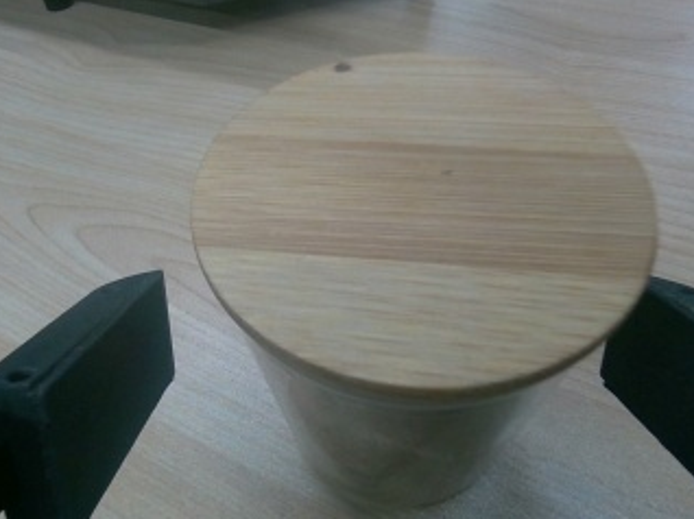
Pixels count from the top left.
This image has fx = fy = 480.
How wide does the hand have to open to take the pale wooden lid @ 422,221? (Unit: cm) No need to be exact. around 6cm
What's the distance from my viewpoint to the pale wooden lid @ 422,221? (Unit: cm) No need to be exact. around 6cm
